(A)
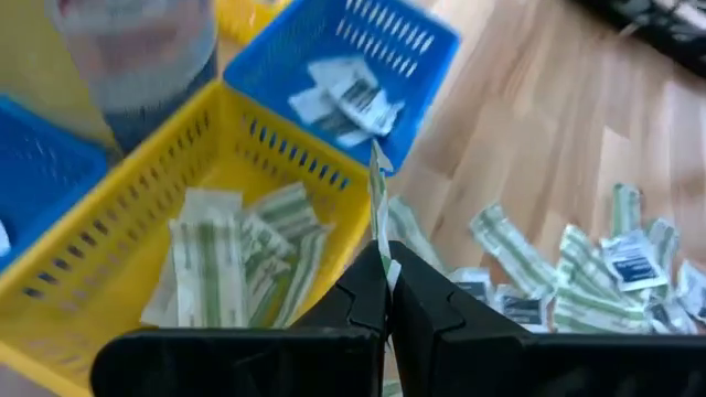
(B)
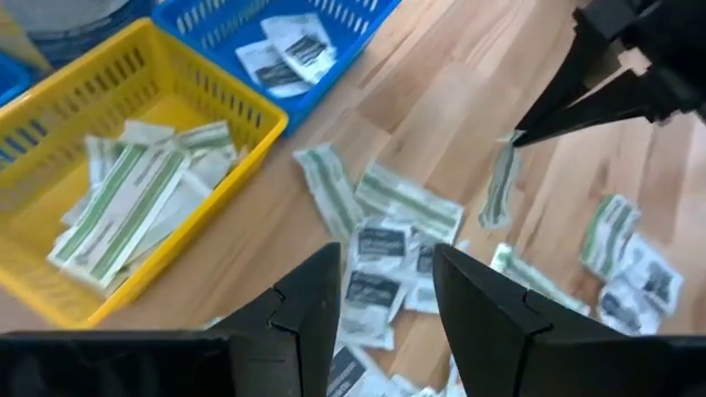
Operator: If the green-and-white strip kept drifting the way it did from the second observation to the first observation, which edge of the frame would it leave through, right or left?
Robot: Right.
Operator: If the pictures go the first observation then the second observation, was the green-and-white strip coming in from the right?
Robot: Yes.
